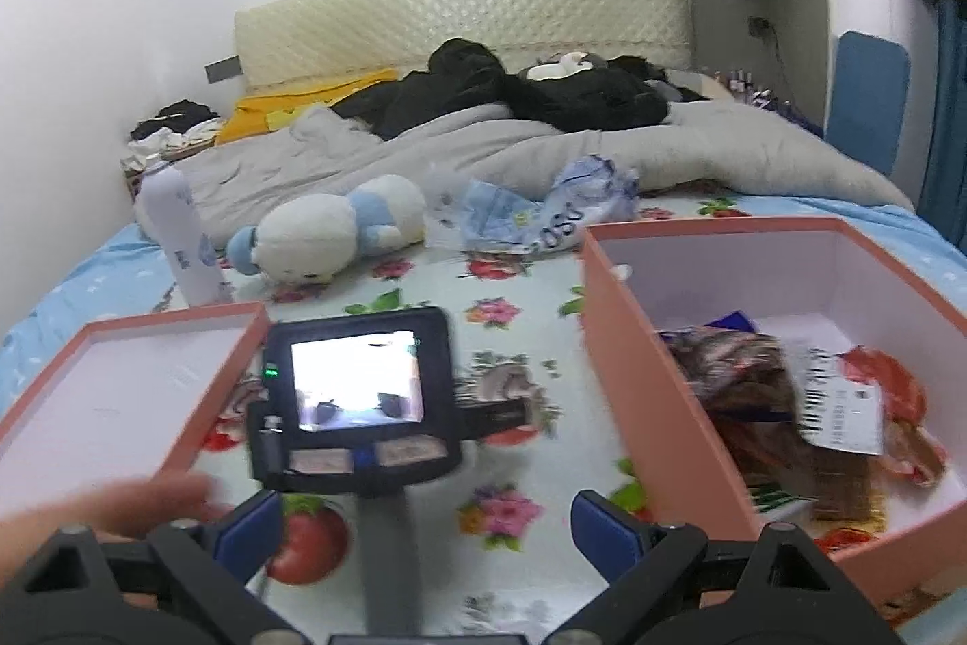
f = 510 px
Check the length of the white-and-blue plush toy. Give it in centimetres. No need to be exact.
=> 26cm
